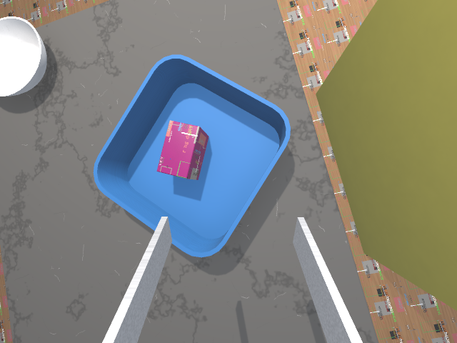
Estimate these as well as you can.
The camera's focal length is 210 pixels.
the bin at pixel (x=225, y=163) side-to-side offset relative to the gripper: 1.1 centimetres left
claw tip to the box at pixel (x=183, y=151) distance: 16.9 centimetres
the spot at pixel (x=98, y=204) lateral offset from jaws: 22.6 centimetres left
